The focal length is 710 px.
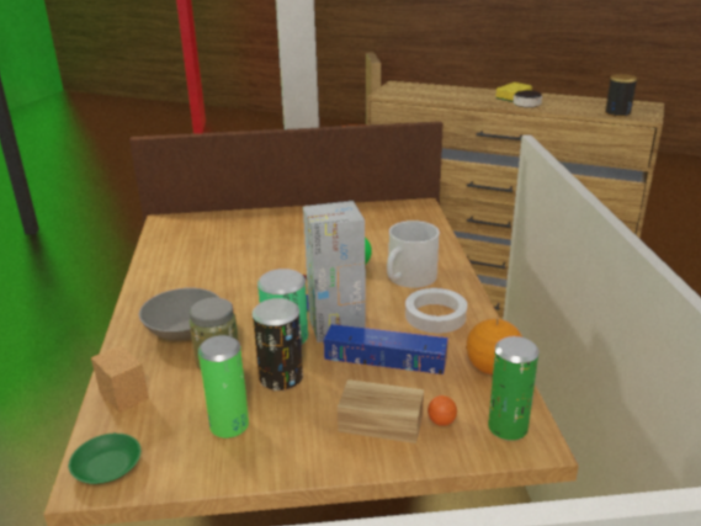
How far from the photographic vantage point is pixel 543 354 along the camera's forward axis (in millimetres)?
1551

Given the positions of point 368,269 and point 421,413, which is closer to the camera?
point 421,413

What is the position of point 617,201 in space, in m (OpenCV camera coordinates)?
(0.783, -0.180, 2.078)

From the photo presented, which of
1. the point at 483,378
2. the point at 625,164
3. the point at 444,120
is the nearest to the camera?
the point at 483,378

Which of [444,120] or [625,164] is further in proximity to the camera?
[444,120]

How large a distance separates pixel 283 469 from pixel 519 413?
1.003ft

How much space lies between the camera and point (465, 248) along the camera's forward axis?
2.35 metres

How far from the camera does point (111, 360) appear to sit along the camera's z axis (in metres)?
0.99

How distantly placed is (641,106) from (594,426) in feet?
4.13

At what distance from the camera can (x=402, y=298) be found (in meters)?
1.24

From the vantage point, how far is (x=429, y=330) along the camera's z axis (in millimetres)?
1146

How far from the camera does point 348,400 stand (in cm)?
93.4

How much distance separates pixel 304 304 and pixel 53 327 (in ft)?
5.33

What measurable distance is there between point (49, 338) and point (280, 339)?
1653 millimetres

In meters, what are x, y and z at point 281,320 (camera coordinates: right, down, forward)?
(-0.094, 0.079, 0.964)

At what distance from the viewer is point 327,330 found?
1.12 metres

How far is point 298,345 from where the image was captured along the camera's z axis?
100.2cm
